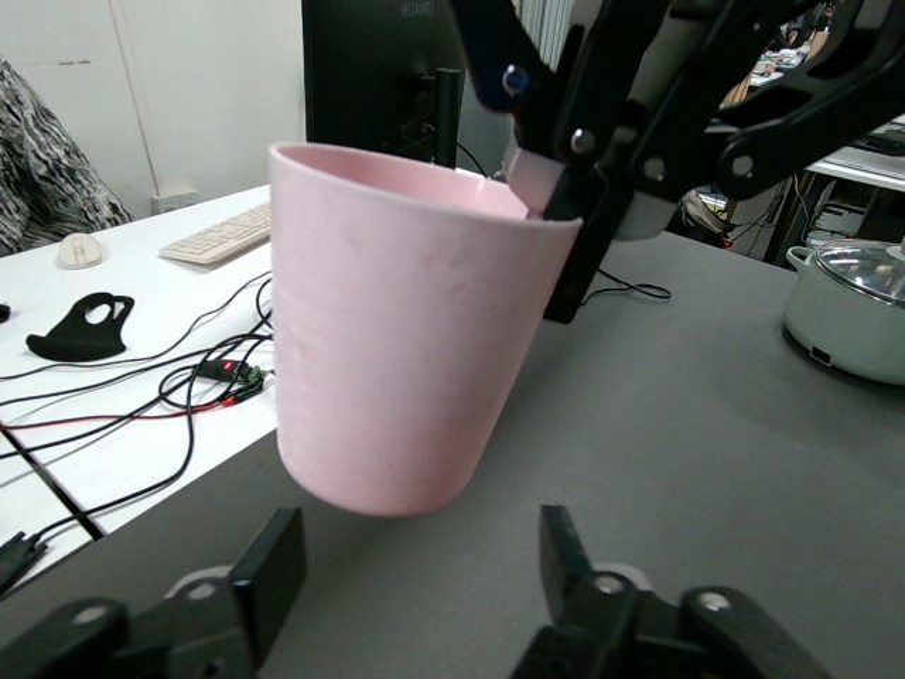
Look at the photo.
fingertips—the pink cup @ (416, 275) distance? approximately 3.6 inches
